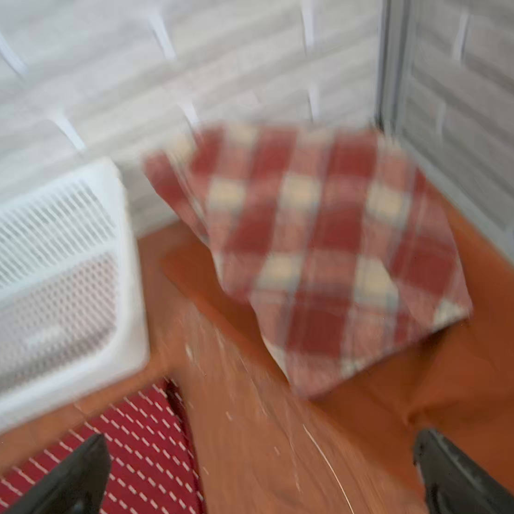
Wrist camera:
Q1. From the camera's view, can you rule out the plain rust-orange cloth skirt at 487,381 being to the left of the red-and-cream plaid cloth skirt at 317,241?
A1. yes

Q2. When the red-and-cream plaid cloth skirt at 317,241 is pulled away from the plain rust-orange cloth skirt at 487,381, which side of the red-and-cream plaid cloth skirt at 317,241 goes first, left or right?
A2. left

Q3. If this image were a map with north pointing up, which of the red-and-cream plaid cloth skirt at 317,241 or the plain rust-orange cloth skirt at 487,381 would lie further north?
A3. the red-and-cream plaid cloth skirt

